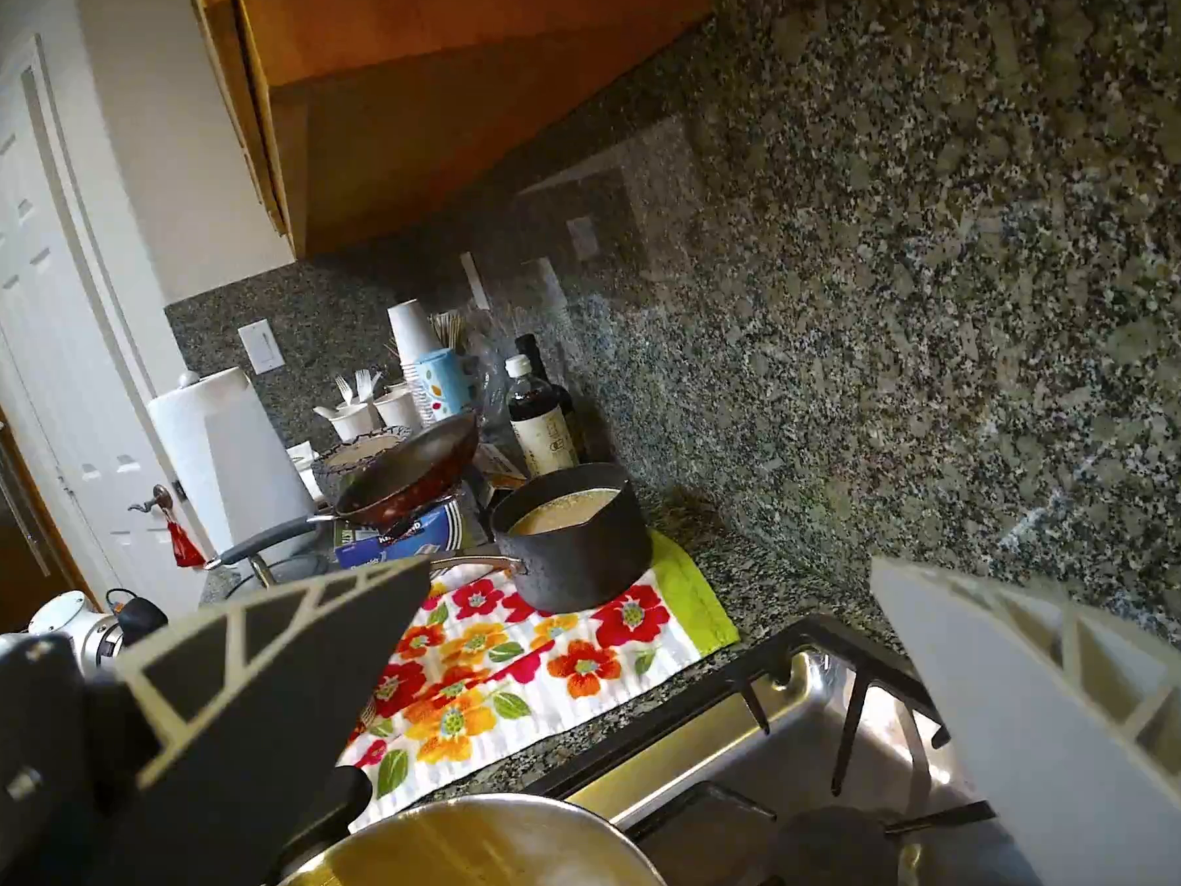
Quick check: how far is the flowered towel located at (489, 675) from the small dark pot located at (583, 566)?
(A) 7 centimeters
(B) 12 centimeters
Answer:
B
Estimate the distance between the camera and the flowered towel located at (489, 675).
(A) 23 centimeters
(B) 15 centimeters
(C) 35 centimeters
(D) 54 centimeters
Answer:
D
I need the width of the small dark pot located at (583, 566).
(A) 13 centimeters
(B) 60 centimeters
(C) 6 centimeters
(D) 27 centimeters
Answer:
A
